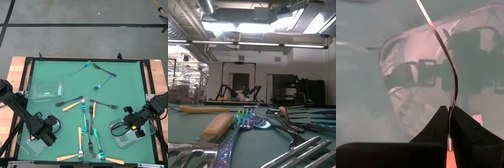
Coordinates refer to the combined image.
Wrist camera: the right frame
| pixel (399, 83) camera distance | 17.0 cm |
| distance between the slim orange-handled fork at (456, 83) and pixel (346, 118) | 14.8 cm |
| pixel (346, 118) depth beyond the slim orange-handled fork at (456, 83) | 4.9 cm |
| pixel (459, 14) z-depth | 13.7 cm |
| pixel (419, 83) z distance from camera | 16.4 cm |
